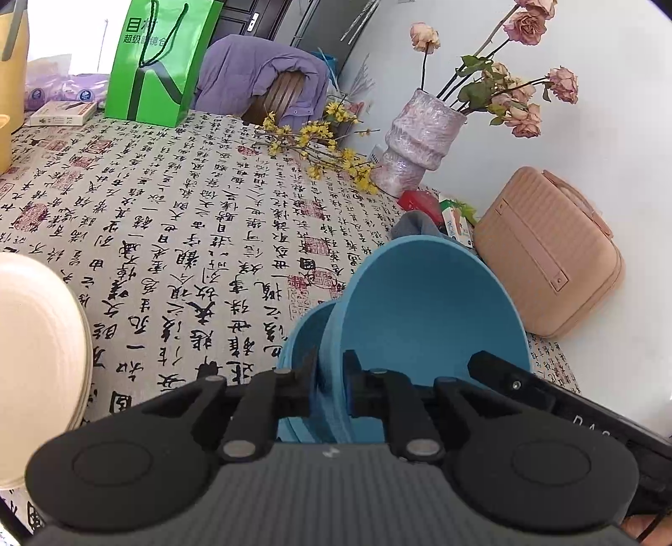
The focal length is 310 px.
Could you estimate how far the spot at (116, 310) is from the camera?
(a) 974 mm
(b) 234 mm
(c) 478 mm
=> (b) 234 mm
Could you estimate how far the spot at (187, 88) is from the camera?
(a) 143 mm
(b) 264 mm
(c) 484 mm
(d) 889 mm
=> (c) 484 mm
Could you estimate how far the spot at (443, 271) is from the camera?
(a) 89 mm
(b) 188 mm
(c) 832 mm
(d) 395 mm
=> (b) 188 mm
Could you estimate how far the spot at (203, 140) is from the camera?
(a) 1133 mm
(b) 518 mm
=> (b) 518 mm
